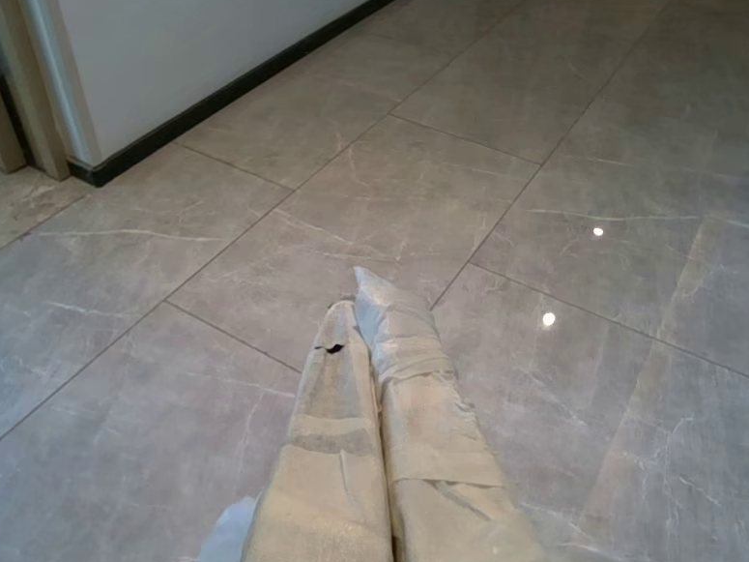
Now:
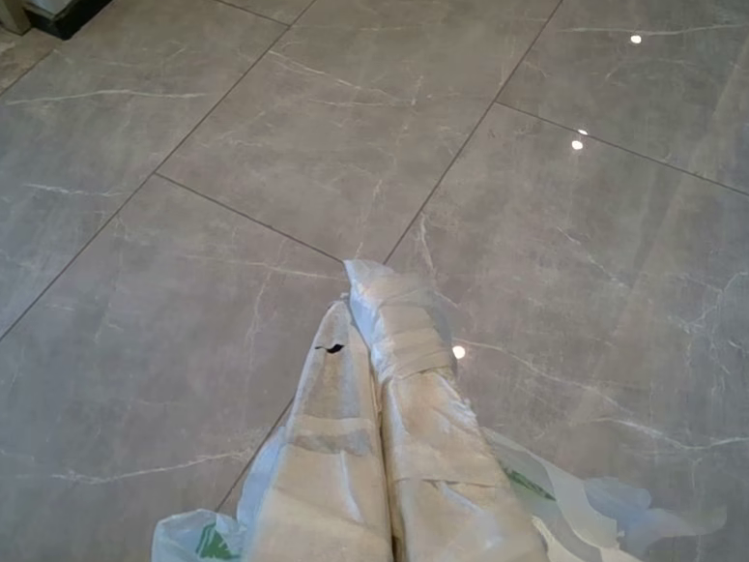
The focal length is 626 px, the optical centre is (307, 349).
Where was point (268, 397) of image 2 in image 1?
hidden
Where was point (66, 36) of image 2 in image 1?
[99, 184]
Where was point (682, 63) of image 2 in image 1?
[627, 243]
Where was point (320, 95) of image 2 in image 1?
[317, 246]
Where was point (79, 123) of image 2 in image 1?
[102, 254]
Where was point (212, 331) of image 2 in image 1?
[204, 441]
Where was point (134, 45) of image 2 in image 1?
[158, 196]
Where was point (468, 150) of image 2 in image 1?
[444, 300]
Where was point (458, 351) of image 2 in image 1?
hidden
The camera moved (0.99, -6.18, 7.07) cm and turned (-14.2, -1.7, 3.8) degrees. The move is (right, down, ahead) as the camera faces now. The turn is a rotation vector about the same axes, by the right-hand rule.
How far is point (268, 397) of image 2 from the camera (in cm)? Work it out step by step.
Same point in image 1: hidden, so can't triangulate
Depth by eye ≈ 81.8 cm
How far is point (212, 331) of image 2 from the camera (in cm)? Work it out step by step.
Same point in image 1: (204, 441)
Lens distortion: small
Corrected for the turn = (204, 441) rotated by (14.2, 1.7, -3.8) degrees = (225, 291)
Parallax in y = 291 − 331 = -40 px
Pixels from centre = 291 − 349 = -58 px
Depth = (focal length × move down − pixels from centre × move ahead) / parallax = (626 × (-6.18) − (-58) × 7.07) / (-40) = (-3868.68 − (-410.06)) / (-40) = -3458.62 / (-40) = 86.5 cm
